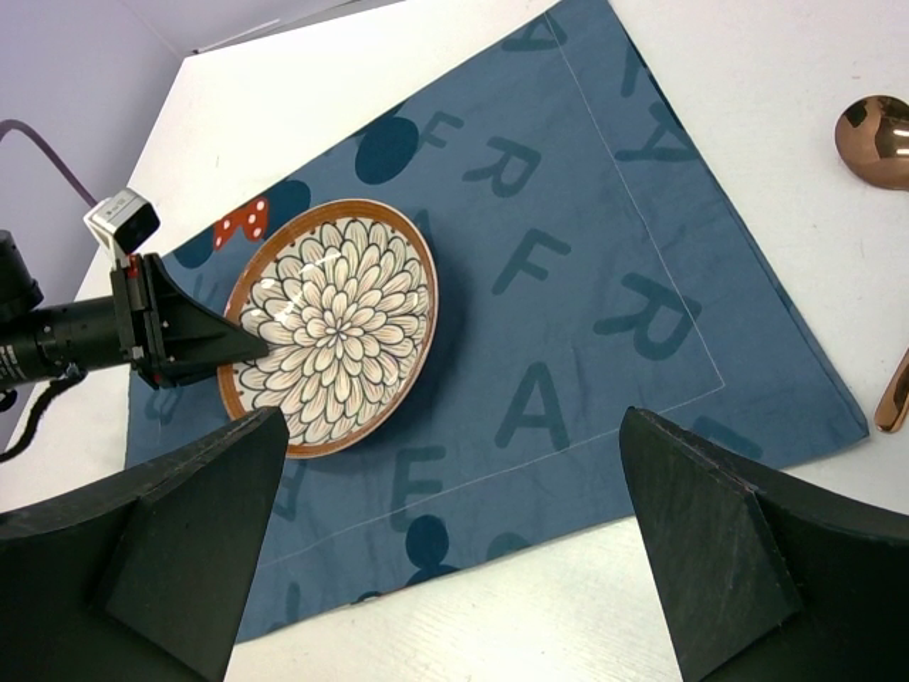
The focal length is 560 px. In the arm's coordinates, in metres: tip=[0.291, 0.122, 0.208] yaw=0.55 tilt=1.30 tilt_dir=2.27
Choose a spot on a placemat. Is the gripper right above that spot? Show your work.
Placemat: pixel (607, 284)
Going straight down, the gripper lands at: (625, 504)
Error right in the image ~ 0.005 m (measured in the arm's xy plane; from this camera angle, the point appears left of the landing spot)
Error up in the image ~ 0.139 m
Image right, in the arm's axes = (cos(yaw), sin(yaw)) = (cos(0.55), sin(0.55)) = (0.853, 0.523)
Image up, in the arm's axes = (-sin(yaw), cos(yaw)) = (-0.523, 0.853)
Move = error right * image right + error up * image up = 0.005 * (0.853, 0.523) + 0.139 * (-0.523, 0.853) = (-0.068, 0.121) m
Goal = tip + move = (0.291, 0.122) + (-0.068, 0.121) = (0.223, 0.243) m
Length of the move = sqrt((-0.068)**2 + 0.121**2) = 0.139 m
Lined up (within 0.02 m)? 0.139 >= 0.02, so no
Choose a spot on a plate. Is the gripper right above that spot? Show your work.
Plate: pixel (338, 291)
Going straight down, the gripper lands at: (625, 504)
Error right in the image ~ -0.206 m
Error up in the image ~ 0.178 m
Image right, in the arm's axes = (cos(yaw), sin(yaw)) = (cos(0.55), sin(0.55)) = (0.853, 0.523)
Image up, in the arm's axes = (-sin(yaw), cos(yaw)) = (-0.523, 0.853)
Move = error right * image right + error up * image up = -0.206 * (0.853, 0.523) + 0.178 * (-0.523, 0.853) = (-0.269, 0.044) m
Goal = tip + move = (0.291, 0.122) + (-0.269, 0.044) = (0.022, 0.166) m
Length of the move = sqrt((-0.269)**2 + 0.044**2) = 0.273 m
Lined up (within 0.02 m)? 0.273 >= 0.02, so no
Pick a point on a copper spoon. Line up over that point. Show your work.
Copper spoon: pixel (872, 128)
Going straight down, the gripper lands at: (625, 504)
Error right in the image ~ 0.161 m
Error up in the image ~ 0.185 m
Image right, in the arm's axes = (cos(yaw), sin(yaw)) = (cos(0.55), sin(0.55)) = (0.853, 0.523)
Image up, in the arm's axes = (-sin(yaw), cos(yaw)) = (-0.523, 0.853)
Move = error right * image right + error up * image up = 0.161 * (0.853, 0.523) + 0.185 * (-0.523, 0.853) = (0.041, 0.242) m
Goal = tip + move = (0.291, 0.122) + (0.041, 0.242) = (0.332, 0.364) m
Length of the move = sqrt(0.041**2 + 0.242**2) = 0.245 m
Already lined up (within 0.02 m)? 0.245 >= 0.02, so no
